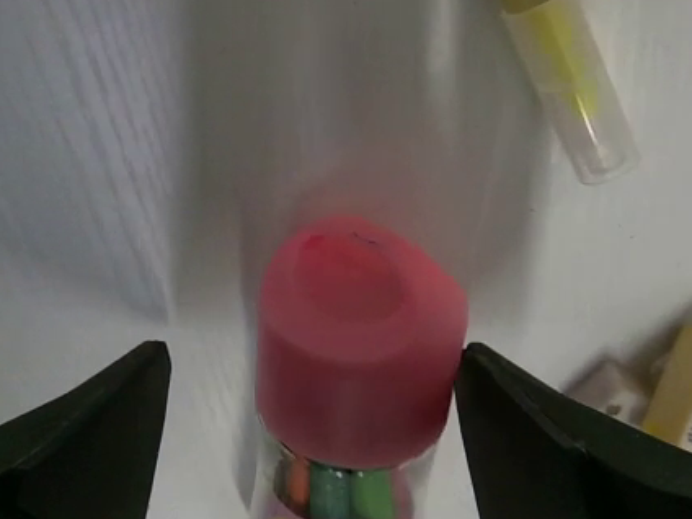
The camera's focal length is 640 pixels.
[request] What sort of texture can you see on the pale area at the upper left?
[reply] Fine, streaky lines
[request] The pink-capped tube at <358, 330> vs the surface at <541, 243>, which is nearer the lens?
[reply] the pink-capped tube at <358, 330>
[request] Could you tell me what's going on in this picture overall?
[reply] Two black gripper fingers are on either side of a clear container with a pinkish-red cap and colourful things inside, on a pale surface. A clear tube with some yellow in it lies at the upper right. A few beige and yellowish objects are partly visible at the right edge.
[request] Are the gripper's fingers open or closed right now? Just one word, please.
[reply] Open
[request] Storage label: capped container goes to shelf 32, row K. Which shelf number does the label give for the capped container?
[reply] The label says shelf 32.
